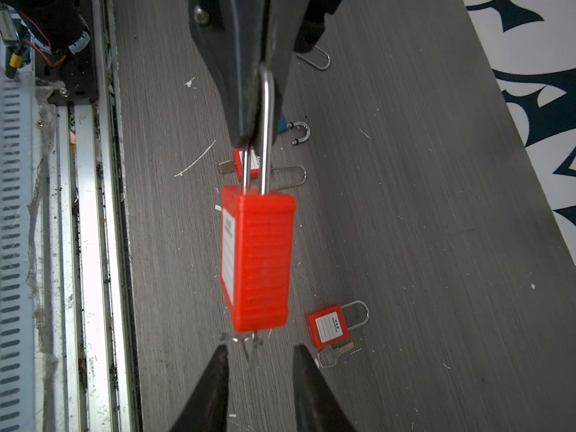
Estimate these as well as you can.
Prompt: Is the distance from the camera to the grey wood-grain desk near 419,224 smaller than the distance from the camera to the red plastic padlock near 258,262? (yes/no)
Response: no

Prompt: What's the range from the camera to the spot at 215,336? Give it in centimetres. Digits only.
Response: 28.9

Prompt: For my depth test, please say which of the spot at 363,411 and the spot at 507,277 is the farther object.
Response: spot at 507,277

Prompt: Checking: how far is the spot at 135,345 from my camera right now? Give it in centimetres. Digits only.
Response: 27.4

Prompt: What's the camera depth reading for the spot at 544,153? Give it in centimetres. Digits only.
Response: 51.5

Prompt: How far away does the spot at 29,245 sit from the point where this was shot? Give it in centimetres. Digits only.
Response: 25.2

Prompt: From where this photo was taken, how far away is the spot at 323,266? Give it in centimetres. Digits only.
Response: 34.8

